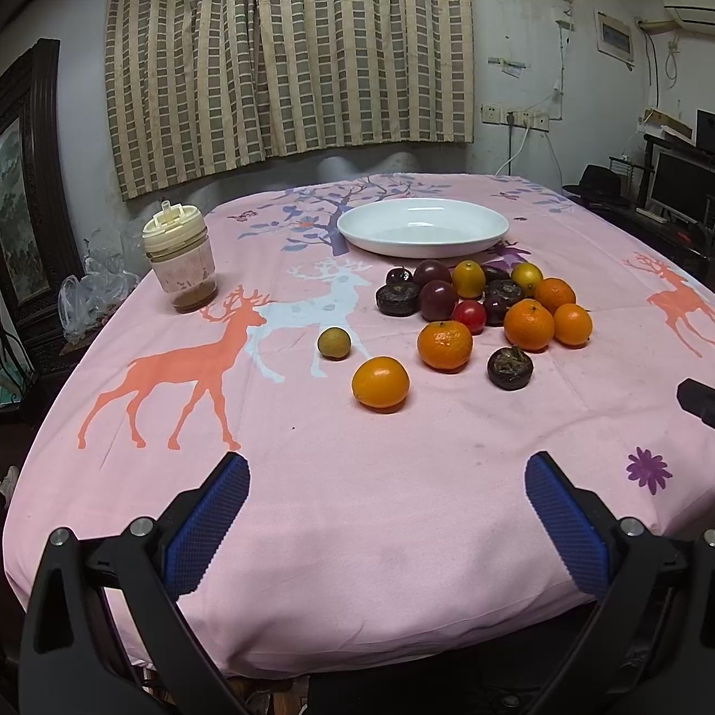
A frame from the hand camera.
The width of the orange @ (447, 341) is 0.04 metres.
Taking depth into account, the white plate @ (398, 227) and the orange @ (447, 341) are 0.34 metres apart.
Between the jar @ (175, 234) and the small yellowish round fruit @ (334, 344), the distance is 0.23 metres.
